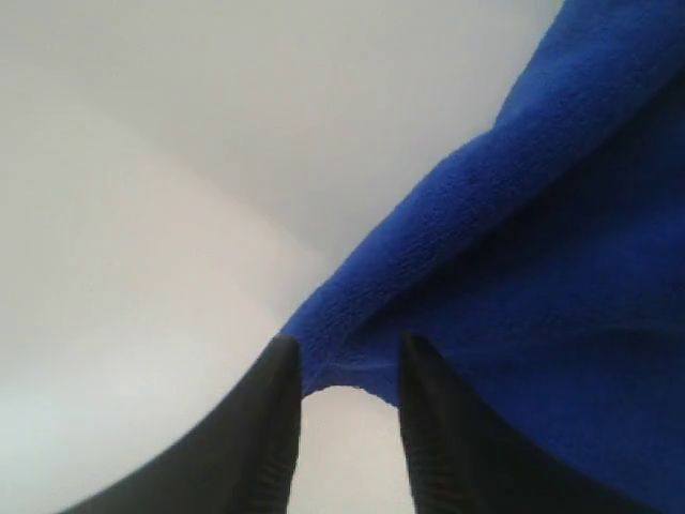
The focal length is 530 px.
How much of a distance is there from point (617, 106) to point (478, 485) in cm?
9.5

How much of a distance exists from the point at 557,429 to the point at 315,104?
0.428 feet

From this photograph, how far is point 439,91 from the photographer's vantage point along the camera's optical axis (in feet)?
0.588

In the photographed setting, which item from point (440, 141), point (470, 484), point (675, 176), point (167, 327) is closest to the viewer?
point (470, 484)

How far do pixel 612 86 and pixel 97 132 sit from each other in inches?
7.66

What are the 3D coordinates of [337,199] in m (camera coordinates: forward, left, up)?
(0.189, 0.001, 0.012)

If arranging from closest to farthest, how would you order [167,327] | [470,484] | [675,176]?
[470,484]
[675,176]
[167,327]

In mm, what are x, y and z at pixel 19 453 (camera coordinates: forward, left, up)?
(233, 141, -96)

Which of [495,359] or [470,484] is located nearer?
[470,484]

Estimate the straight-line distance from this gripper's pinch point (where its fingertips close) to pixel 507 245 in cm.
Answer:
5.4

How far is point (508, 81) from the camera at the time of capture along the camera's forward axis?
0.171 metres

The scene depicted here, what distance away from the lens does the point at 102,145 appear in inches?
8.80

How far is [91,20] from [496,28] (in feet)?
0.550

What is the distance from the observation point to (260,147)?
0.656ft

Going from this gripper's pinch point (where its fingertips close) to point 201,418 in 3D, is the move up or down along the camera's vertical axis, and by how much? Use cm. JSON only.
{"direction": "down", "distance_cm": 3.9}

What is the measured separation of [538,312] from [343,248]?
2.94 inches

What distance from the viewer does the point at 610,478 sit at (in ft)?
0.438

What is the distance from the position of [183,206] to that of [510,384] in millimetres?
138

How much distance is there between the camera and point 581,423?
0.447 ft

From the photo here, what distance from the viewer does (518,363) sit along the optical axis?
14.1 cm

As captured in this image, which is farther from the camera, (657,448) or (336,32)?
(336,32)

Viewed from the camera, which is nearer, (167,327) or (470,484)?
(470,484)

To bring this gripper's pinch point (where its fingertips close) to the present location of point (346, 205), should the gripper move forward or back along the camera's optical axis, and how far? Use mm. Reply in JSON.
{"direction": "forward", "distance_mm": 68}

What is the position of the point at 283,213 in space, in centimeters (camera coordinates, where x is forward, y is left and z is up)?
(19.6, 2.1, 0.7)

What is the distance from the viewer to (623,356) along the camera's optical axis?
0.135m

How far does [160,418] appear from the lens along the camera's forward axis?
0.210 meters

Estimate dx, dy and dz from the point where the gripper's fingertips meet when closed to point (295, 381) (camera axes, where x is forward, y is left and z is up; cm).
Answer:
(-1.3, 1.1, 0.2)
